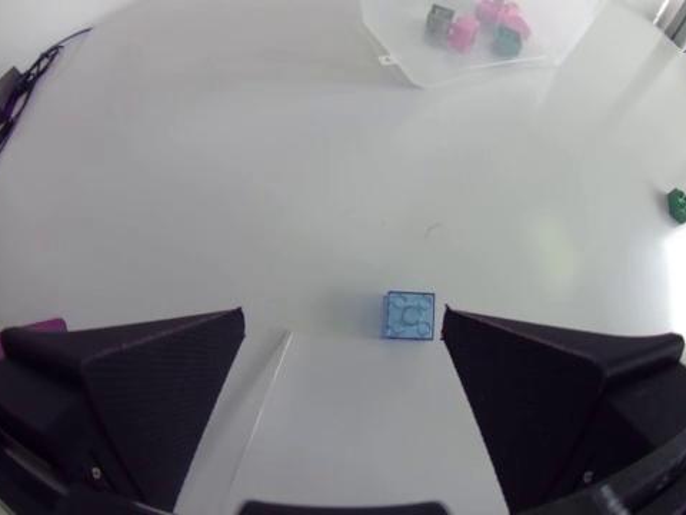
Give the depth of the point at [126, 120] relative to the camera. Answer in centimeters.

It's about 28.3 cm away.

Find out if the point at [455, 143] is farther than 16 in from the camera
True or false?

False

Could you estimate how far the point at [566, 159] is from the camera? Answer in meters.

It's roughly 0.252 m from the lens.

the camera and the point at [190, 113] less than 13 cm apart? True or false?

False

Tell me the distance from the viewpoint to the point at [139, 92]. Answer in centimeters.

The camera is 29.4 cm from the point at [139, 92].

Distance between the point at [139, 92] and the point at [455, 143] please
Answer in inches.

Roughly 14.1 in in a straight line.

